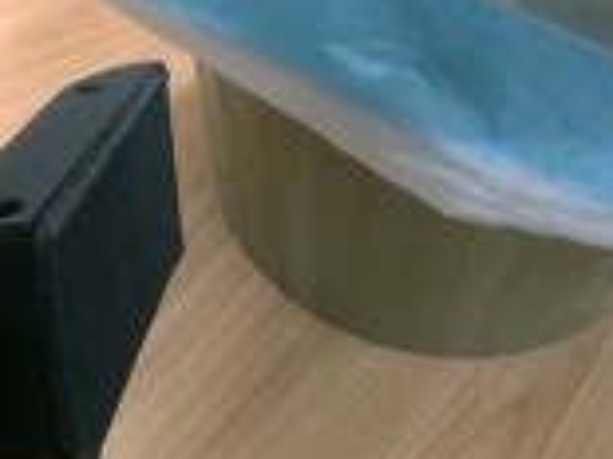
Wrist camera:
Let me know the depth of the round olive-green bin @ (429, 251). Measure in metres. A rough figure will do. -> Maybe 0.22 metres.
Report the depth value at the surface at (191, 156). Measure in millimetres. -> I'd say 315 millimetres.
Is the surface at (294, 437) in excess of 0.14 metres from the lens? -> yes
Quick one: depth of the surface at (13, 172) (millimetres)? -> It's about 84 millimetres away.
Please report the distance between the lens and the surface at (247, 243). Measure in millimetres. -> Approximately 283 millimetres.
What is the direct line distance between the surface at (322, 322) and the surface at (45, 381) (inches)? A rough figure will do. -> I'd say 8 inches.
